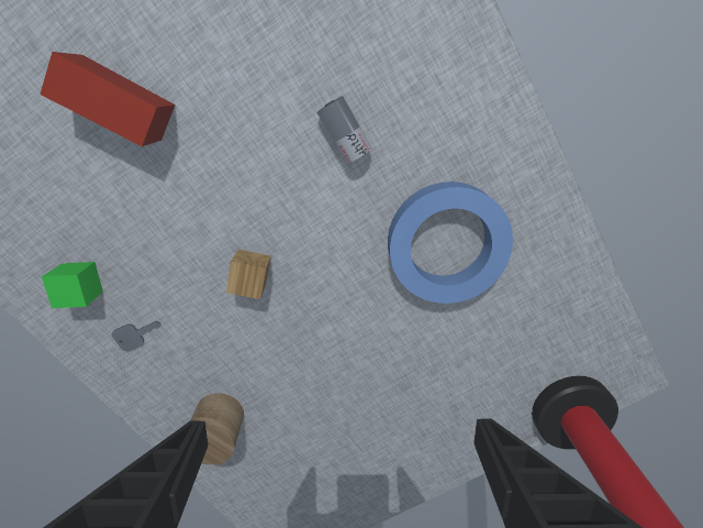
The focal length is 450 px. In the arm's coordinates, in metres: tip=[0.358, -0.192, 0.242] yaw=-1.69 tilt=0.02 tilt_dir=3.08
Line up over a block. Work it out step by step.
Block: at (248, 274)
Going straight down, the gripper lands at: (341, 193)
Error right in the picture ≈ -0.085 m
Error up in the picture ≈ -0.069 m
Picture right, in the arm's axes = (cos(yaw), sin(yaw)) = (cos(-1.69), sin(-1.69)) = (-0.119, -0.993)
Picture up, in the arm's axes = (-sin(yaw), cos(yaw)) = (0.993, -0.119)
Move = error right · picture right + error up · picture up = -0.085 · (-0.119, -0.993) + (-0.069) · (0.993, -0.119) = (-0.058, 0.093) m
Goal = tip + move = (0.358, -0.192) + (-0.058, 0.093) = (0.300, -0.099) m
Distance to move = √((-0.058)² + 0.093²) = 0.110 m
Already lined up (within 0.02 m)? 0.110 ≥ 0.02, so no
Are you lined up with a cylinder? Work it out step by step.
Cylinder: at (220, 426)
Going straight down, the gripper lands at: (341, 193)
Error right in the picture ≈ -0.124 m
Error up in the picture ≈ -0.230 m
Picture right, in the arm's axes = (cos(yaw), sin(yaw)) = (cos(-1.69), sin(-1.69)) = (-0.119, -0.993)
Picture up, in the arm's axes = (-sin(yaw), cos(yaw)) = (0.993, -0.119)
Move = error right · picture right + error up · picture up = -0.124 · (-0.119, -0.993) + (-0.230) · (0.993, -0.119) = (-0.214, 0.151) m
Goal = tip + move = (0.358, -0.192) + (-0.214, 0.151) = (0.144, -0.041) m
Distance to move = √((-0.214)² + 0.151²) = 0.262 m
Lined up (within 0.02 m)? 0.262 ≥ 0.02, so no
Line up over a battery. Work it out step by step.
Battery: at (344, 130)
Going straight down, the gripper lands at: (341, 193)
Error right in the picture ≈ 0.003 m
Error up in the picture ≈ 0.059 m
Picture right, in the arm's axes = (cos(yaw), sin(yaw)) = (cos(-1.69), sin(-1.69)) = (-0.119, -0.993)
Picture up, in the arm's axes = (-sin(yaw), cos(yaw)) = (0.993, -0.119)
Move = error right · picture right + error up · picture up = 0.003 · (-0.119, -0.993) + 0.059 · (0.993, -0.119) = (0.058, -0.010) m
Goal = tip + move = (0.358, -0.192) + (0.058, -0.010) = (0.416, -0.202) m
Distance to move = √(0.058² + (-0.010)²) = 0.059 m
Already lined up (within 0.02 m)? 0.059 ≥ 0.02, so no
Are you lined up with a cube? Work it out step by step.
Cube: at (73, 285)
Going straight down, the gripper lands at: (341, 193)
Error right in the picture ≈ -0.247 m
Error up in the picture ≈ -0.078 m
Picture right, in the arm's axes = (cos(yaw), sin(yaw)) = (cos(-1.69), sin(-1.69)) = (-0.119, -0.993)
Picture up, in the arm's axes = (-sin(yaw), cos(yaw)) = (0.993, -0.119)
Move = error right · picture right + error up · picture up = -0.247 · (-0.119, -0.993) + (-0.078) · (0.993, -0.119) = (-0.048, 0.255) m
Goal = tip + move = (0.358, -0.192) + (-0.048, 0.255) = (0.310, 0.063) m
Distance to move = √((-0.048)² + 0.255²) = 0.259 m
Lined up (within 0.02 m)? 0.259 ≥ 0.02, so no
